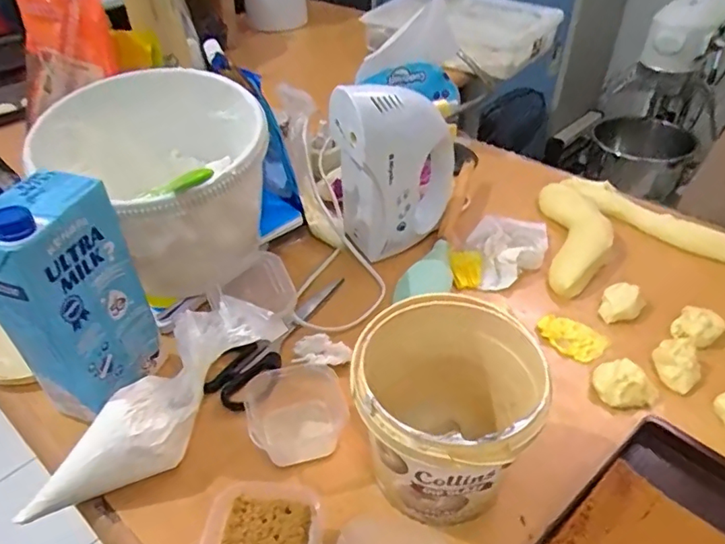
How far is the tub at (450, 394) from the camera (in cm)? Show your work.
Edge pixels: (450, 292), (450, 525)
Physical span: about 17.3 cm
Span in pixels = 525 - 292 = 233 px
Focal length: about 540 px
Depth = focal length * physical span / span in pixels = 540 * 17.3 / 233 = 40.1 cm
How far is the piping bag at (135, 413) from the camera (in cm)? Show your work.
Edge pixels: (225, 295), (50, 513)
Physical span: about 22.2 cm
Span in pixels = sqrt((225 - 50)^2 + (513 - 295)^2) = 280 px
Depth = focal length * physical span / span in pixels = 540 * 22.2 / 280 = 42.8 cm
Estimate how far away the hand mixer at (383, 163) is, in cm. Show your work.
Edge pixels: (372, 84), (372, 263)
Physical span: about 19.9 cm
Span in pixels = 263 - 84 = 179 px
Depth = focal length * physical span / span in pixels = 540 * 19.9 / 179 = 60.0 cm
